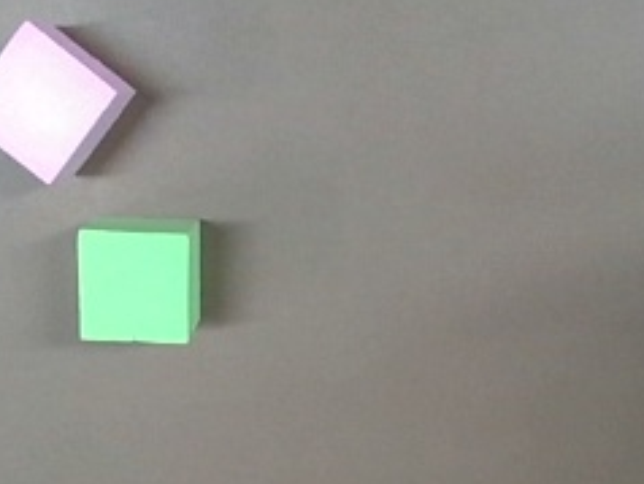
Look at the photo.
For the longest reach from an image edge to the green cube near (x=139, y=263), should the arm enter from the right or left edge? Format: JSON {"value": "right"}
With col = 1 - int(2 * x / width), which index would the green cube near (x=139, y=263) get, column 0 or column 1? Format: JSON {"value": "column 1"}
